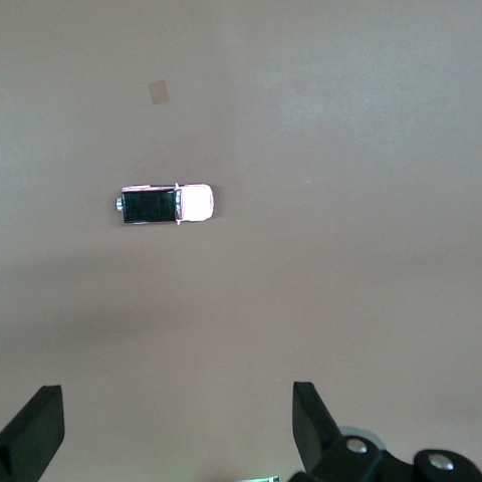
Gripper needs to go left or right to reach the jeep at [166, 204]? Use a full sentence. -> With respect to the fingers, the jeep at [166, 204] is located on the left.
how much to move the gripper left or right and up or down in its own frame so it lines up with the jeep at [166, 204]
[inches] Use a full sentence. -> The sideways and vertical offset from the gripper's axis to the jeep at [166, 204] is 1.7 inches to the left and 3.4 inches up.
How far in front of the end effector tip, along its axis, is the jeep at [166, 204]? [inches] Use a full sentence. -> To be level with the jeep at [166, 204], the gripper must still advance 15.2 inches.
